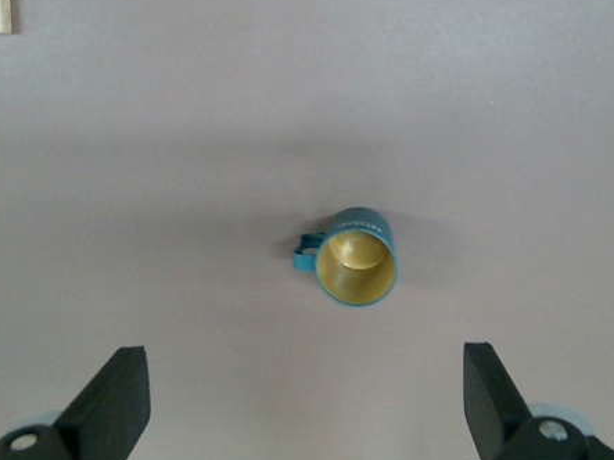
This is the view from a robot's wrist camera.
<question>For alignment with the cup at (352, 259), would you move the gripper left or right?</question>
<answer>right</answer>
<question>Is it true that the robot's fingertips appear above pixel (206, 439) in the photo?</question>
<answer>yes</answer>
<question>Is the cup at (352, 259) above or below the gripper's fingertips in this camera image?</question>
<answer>above</answer>
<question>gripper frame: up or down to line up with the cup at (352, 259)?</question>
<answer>down</answer>
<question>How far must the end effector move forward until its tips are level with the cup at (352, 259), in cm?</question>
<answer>around 43.5 centimetres</answer>
